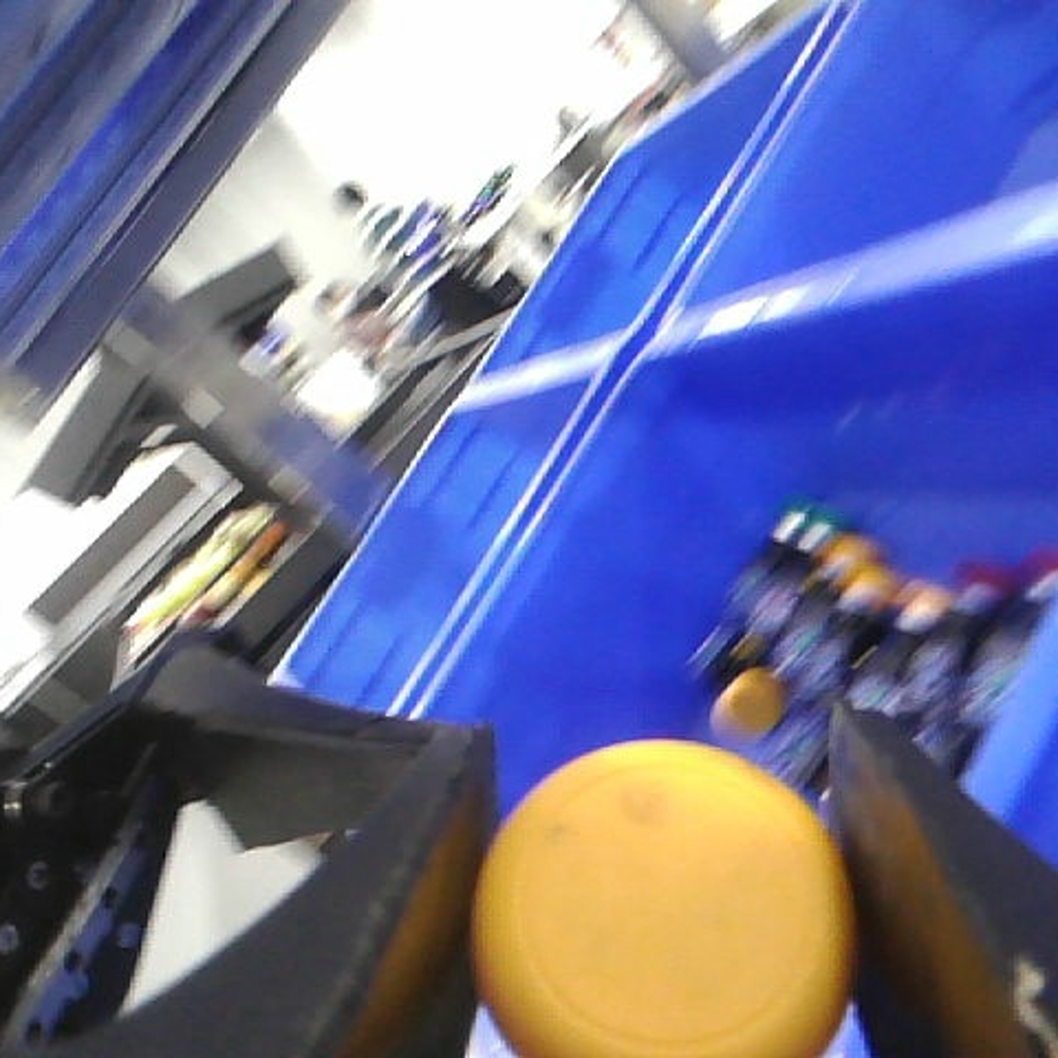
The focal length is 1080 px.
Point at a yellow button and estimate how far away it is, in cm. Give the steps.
Position in the image: (662, 902)
Edges: (477, 899), (849, 899)
Size in pixels = 849 - 477 = 372 px
Physical size ~ 3.4 cm
Distance = focal length * physical size / size in pixels = 1080 * 3.4 / 372 = 9.9 cm
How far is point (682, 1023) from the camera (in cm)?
9.0
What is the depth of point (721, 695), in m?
0.62
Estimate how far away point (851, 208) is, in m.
0.73
